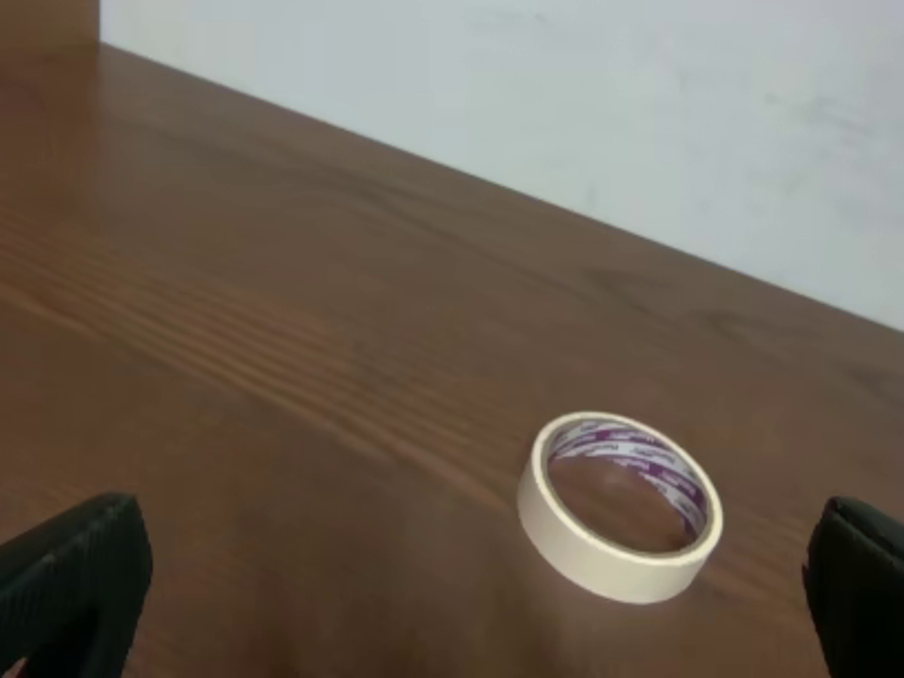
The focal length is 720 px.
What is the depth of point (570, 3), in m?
0.559
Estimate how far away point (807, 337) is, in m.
0.543
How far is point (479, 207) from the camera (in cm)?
59.2
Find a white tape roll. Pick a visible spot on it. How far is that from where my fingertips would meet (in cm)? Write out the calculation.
Where the fingertips would meet: at (465, 535), depth ≈ 9.5 cm
White tape roll: at (637, 577), depth ≈ 29.4 cm
Ahead = object depth - fingertip depth = 29.4 - 9.5 = 19.9 cm
Right of the fingertips ≈ 6.8 cm
Down from the fingertips ≈ 8.8 cm
Distance = √(ahead² + right² + down²) = √(19.9² + 6.8² + 8.8²) = 22.8 cm
